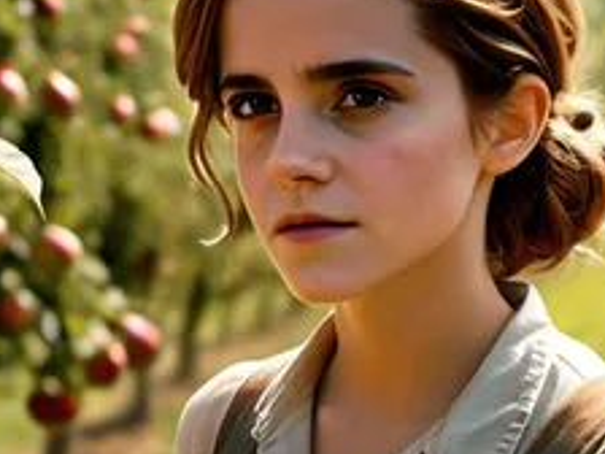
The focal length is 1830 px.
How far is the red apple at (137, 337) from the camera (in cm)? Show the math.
Edge pixels: (127, 311), (146, 368)
Real span ≈ 21.0 cm
Apparent span = √((146 − 127)² + (368 − 311)²) = 60 px
Distance = focal length × real span ÷ apparent span = 1830 × 21.0 ÷ 60 = 640.5 cm
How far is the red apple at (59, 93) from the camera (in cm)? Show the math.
Edge pixels: (61, 71), (61, 117)
Real span ≈ 14.2 cm
Apparent span = 117 − 71 = 46 px
Distance = focal length × real span ÷ apparent span = 1830 × 14.2 ÷ 46 = 564.9 cm
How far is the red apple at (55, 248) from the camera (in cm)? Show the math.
Edge pixels: (58, 223), (58, 273)
Real span ≈ 15.4 cm
Apparent span = 273 − 223 = 50 px
Distance = focal length × real span ÷ apparent span = 1830 × 15.4 ÷ 50 = 563.6 cm
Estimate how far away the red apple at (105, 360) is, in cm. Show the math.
Edge pixels: (88, 383), (124, 347)
Real span ≈ 17.2 cm
Apparent span = √((124 − 88)² + (383 − 347)²) = 51 px
Distance = focal length × real span ÷ apparent span = 1830 × 17.2 ÷ 51 = 617.2 cm
